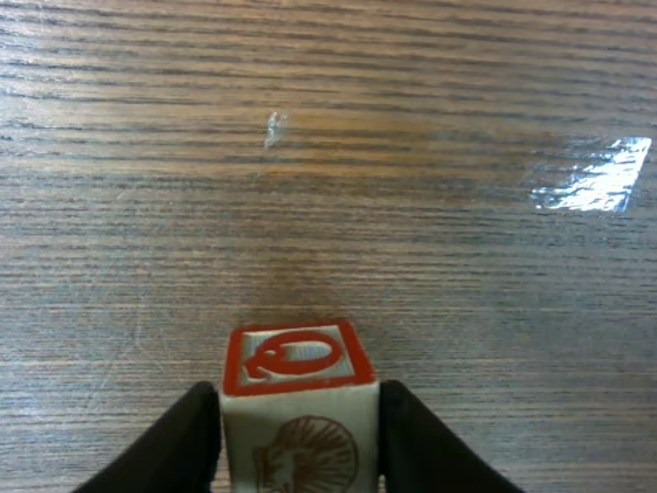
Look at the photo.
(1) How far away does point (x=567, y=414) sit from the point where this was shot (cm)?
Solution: Depth: 12.8 centimeters.
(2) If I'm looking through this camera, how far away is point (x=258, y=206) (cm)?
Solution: It's roughly 10.1 centimeters from the lens.
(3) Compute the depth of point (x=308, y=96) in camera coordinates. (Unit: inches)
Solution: Point (x=308, y=96) sits about 3.8 inches away.
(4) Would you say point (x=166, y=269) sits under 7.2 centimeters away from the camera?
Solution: no
